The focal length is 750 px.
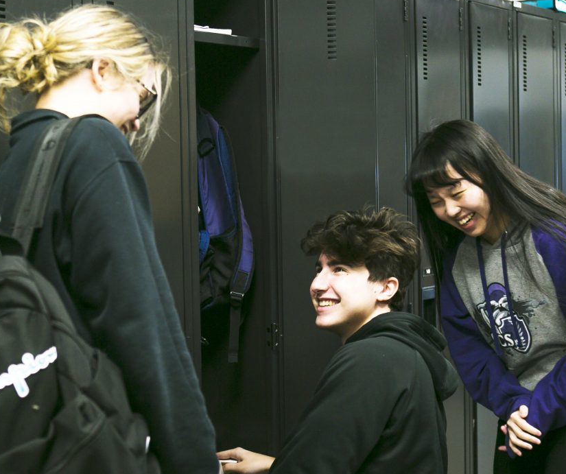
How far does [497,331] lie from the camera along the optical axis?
2.14 meters

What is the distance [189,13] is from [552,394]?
137 cm

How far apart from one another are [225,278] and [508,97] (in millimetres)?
1452

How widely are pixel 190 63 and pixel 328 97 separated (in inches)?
17.9

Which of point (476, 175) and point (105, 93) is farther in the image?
point (476, 175)

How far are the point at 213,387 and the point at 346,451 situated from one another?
0.97 m

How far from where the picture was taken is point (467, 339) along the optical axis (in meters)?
2.26

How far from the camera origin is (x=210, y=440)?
1.13 meters

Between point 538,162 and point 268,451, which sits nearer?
point 268,451

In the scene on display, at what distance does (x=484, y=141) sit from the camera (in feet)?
6.60

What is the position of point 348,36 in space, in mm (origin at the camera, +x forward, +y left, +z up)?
(2248, -196, 597)

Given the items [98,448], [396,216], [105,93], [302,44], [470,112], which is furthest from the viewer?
[470,112]

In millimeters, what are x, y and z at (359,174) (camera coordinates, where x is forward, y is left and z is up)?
(2254, -231, 187)

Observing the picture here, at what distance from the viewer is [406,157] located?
2588mm

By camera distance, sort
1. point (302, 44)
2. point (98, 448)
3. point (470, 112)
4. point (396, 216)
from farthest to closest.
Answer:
point (470, 112) > point (302, 44) > point (396, 216) > point (98, 448)

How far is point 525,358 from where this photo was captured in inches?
82.7

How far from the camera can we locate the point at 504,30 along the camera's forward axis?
9.69ft

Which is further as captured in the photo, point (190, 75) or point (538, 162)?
point (538, 162)

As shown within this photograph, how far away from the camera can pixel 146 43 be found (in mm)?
1284

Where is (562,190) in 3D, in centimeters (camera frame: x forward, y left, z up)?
(320, -119, 20)

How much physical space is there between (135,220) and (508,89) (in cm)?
223

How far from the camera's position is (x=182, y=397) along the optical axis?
1116 millimetres

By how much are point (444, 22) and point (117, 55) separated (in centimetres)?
180
